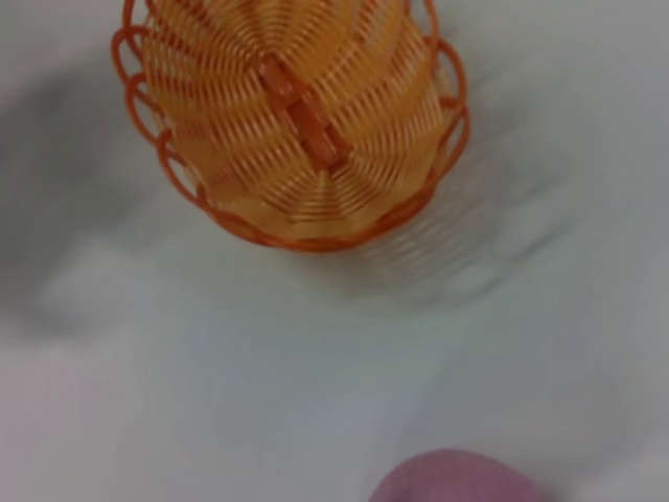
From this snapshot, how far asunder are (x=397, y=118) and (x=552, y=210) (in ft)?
0.241

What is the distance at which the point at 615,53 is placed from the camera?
0.280m

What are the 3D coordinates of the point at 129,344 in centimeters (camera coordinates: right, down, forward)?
(-8.9, 3.8, 26.6)

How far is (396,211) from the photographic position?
22.7cm

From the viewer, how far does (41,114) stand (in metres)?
0.328

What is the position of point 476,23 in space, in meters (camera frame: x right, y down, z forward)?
(0.063, -0.108, 0.300)

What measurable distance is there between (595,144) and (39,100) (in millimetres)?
273

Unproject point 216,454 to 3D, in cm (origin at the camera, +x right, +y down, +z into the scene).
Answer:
(-4.7, 7.6, 24.1)

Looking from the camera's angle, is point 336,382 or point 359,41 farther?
point 359,41

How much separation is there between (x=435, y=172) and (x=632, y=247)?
0.082m

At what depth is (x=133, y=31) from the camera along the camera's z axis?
0.920 feet

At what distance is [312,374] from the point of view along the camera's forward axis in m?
0.246

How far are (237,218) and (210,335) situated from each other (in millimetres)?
54

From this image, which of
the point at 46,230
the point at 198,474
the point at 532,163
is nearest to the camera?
the point at 198,474

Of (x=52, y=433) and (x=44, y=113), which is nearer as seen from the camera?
(x=52, y=433)

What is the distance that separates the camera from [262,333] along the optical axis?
25.7 cm

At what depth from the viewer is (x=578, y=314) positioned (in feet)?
0.778

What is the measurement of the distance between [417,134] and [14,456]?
8.14 inches

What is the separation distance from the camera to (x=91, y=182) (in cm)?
30.4

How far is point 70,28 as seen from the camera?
35.0cm

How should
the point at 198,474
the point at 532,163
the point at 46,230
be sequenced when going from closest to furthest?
the point at 198,474, the point at 532,163, the point at 46,230

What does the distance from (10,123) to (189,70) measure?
10.7 centimetres
